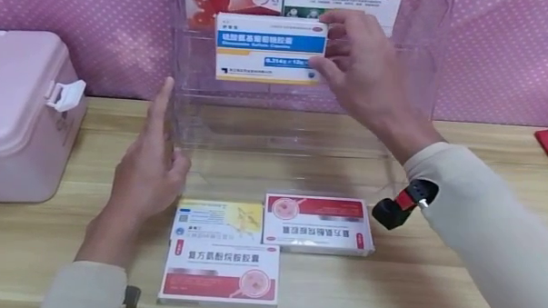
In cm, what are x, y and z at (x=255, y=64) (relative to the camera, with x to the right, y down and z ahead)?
(-2.1, -11.5, 49.8)

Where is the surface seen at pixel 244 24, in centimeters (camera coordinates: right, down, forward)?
(-3.3, -16.0, 47.5)

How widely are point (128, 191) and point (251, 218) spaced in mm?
170

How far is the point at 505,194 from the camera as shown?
0.37 m

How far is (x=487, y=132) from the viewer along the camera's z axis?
76.0 cm

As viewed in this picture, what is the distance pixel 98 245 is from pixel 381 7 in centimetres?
41.3

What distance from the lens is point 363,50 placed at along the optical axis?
1.384ft

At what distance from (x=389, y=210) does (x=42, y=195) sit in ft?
1.43

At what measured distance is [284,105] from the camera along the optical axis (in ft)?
2.32

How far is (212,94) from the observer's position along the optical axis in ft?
2.30

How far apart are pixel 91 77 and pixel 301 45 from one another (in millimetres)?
384

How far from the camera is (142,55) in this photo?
623 mm

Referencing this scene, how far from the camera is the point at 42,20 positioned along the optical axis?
592 mm

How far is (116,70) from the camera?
2.172ft

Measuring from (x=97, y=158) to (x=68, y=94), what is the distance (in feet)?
0.38

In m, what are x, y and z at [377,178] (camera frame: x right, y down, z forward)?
(0.143, 0.037, 0.611)

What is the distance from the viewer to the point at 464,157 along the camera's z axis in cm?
38.4

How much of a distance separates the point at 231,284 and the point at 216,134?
239mm
